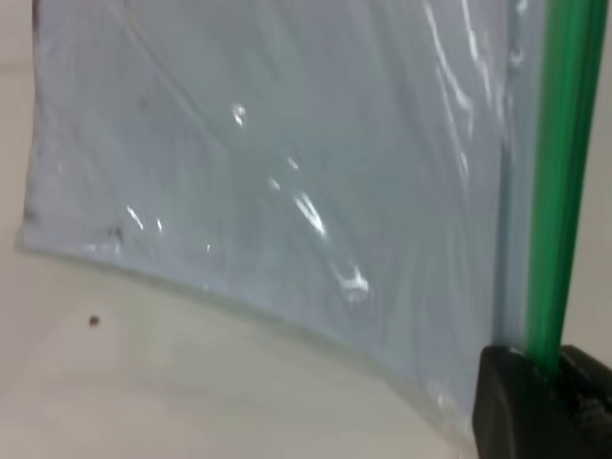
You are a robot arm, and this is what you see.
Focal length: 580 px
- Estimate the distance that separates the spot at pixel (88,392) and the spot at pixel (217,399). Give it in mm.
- 50 mm
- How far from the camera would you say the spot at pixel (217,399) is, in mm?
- 199 mm
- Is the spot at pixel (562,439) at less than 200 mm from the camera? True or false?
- true
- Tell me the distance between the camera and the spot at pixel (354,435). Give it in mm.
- 189 mm
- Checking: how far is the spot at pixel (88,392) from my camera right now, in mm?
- 212 mm
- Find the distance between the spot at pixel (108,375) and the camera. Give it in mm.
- 213 mm
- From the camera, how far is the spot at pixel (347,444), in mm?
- 188 mm
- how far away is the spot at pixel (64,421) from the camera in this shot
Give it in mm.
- 210 mm
